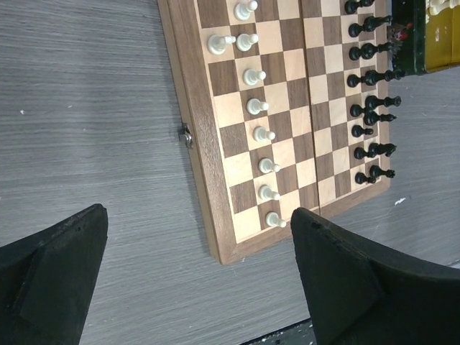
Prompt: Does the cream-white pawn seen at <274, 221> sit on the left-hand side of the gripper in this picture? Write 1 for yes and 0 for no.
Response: 0

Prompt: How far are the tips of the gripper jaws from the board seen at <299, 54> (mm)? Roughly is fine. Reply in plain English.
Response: The board seen at <299, 54> is located 257 mm from the end effector's fingertips.

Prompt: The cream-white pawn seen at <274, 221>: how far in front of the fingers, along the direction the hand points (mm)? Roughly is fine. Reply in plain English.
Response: In the pointing direction, the distance still to close between the jaws and the cream-white pawn seen at <274, 221> is 100 mm.

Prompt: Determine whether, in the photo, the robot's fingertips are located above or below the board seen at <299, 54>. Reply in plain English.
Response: In the photo, the robot's fingertips are below the board seen at <299, 54>.

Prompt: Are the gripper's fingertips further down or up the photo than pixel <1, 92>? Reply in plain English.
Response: The gripper's fingertips are further down in the photo.

